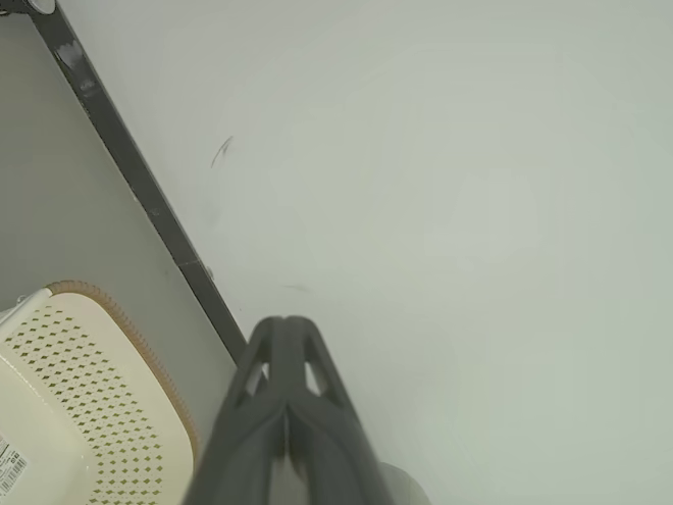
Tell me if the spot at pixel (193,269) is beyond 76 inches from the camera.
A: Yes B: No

B

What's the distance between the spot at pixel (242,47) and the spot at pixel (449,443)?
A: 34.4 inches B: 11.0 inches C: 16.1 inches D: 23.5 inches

A

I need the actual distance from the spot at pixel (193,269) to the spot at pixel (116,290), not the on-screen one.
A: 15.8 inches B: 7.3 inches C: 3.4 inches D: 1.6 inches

B

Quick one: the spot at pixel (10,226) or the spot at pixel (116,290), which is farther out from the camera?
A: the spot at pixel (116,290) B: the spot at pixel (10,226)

A

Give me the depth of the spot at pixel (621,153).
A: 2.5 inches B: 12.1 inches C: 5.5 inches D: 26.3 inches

D

